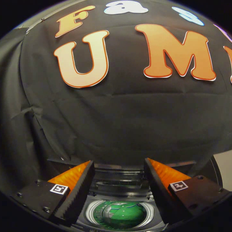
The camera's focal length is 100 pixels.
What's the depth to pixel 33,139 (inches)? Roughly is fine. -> 19 inches
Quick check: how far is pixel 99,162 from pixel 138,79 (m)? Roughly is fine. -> 0.76 metres
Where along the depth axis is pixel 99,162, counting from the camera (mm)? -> 771 millimetres
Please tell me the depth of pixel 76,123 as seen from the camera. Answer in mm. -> 616 millimetres
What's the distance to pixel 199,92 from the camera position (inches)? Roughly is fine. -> 14 inches
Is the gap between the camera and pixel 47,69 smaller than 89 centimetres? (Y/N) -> Y
